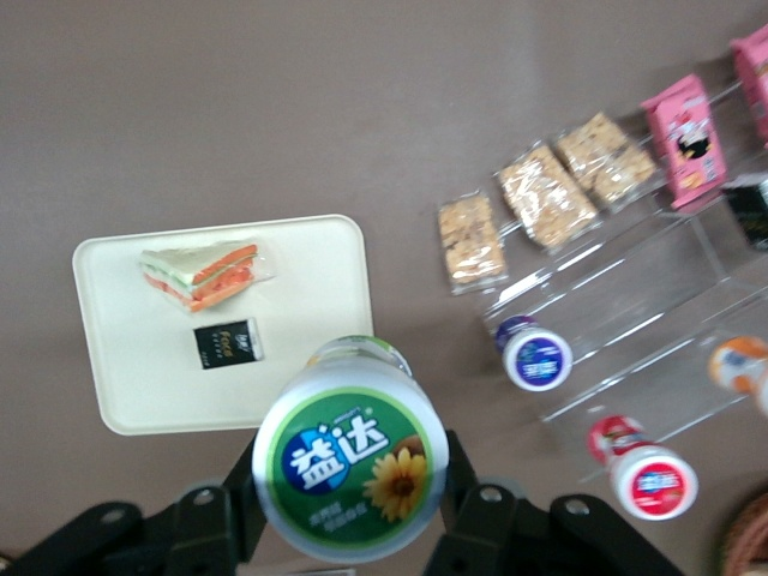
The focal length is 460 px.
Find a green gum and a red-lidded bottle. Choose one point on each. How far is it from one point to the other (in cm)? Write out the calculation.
Green gum: at (351, 472), depth ≈ 12.5 cm
Red-lidded bottle: at (648, 480), depth ≈ 35.1 cm
Gap across the image ≈ 23.1 cm
Depth gap = 35.1 - 12.5 = 22.6 cm
Straight-line distance = √(gap across the image² + depth gap²) = √(23.1² + 22.6²) = 32.3 cm
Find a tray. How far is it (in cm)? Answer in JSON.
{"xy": [133, 359], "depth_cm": 61.3}
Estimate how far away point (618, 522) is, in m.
0.09
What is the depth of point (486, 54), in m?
0.53
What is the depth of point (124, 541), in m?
0.10
